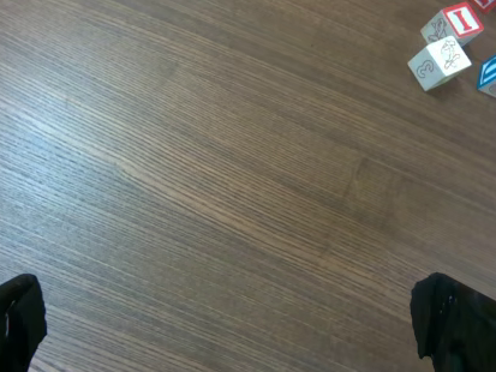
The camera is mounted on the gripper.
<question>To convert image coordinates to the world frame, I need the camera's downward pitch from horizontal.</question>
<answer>73°</answer>
